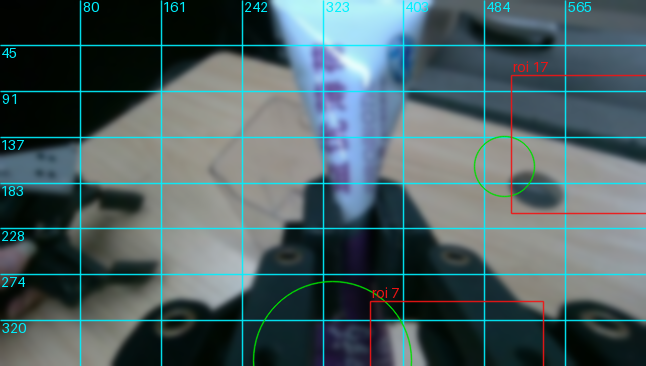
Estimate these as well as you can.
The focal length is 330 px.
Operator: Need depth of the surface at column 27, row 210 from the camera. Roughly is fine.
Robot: 25 cm
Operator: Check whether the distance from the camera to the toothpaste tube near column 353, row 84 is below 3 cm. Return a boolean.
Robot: False
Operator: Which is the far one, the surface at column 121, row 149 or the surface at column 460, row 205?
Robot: The surface at column 121, row 149
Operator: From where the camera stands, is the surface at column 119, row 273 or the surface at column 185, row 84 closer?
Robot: The surface at column 119, row 273
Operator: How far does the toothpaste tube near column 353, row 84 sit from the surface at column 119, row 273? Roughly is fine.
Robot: 29 cm
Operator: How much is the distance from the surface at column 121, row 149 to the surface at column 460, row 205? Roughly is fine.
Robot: 44 cm
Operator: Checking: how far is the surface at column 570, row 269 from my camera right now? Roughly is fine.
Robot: 28 cm
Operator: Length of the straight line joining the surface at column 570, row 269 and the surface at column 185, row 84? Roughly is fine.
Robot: 56 cm
